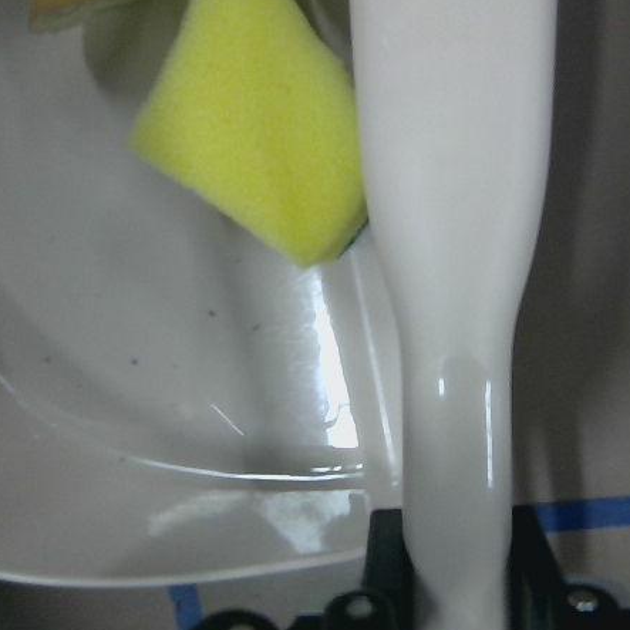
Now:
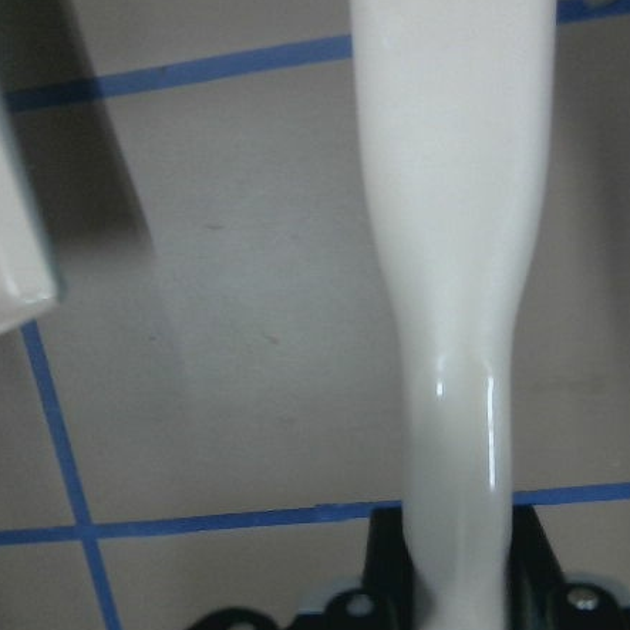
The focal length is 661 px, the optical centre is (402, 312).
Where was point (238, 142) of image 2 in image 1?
hidden
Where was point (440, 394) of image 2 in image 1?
moved
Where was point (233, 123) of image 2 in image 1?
hidden
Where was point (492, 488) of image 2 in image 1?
moved
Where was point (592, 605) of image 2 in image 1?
on the gripper
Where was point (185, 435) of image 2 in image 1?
out of view
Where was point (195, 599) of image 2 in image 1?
out of view
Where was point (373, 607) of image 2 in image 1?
on the gripper
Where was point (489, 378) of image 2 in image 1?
moved
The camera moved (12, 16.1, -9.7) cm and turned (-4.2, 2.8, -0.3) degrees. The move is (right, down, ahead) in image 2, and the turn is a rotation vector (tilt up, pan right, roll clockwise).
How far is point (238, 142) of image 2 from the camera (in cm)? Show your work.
Same point in image 1: hidden, so can't triangulate
Depth ~ 31.2 cm
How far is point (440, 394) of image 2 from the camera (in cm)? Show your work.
Same point in image 1: it moved, so can't triangulate
Depth ~ 13.8 cm
